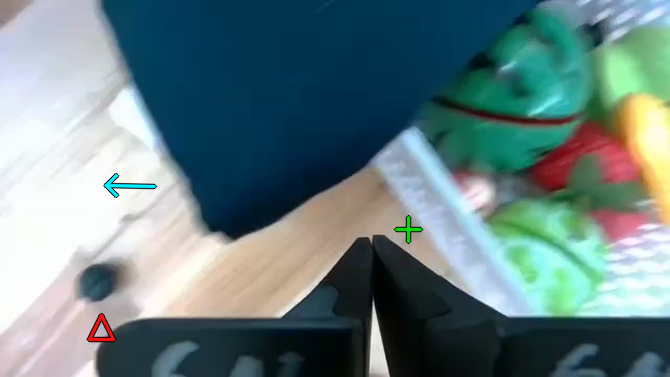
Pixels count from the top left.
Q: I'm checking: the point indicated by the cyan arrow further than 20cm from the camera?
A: no
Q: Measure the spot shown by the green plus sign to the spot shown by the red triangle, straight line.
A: approximately 14.9cm
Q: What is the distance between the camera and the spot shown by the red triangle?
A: approximately 15.2cm
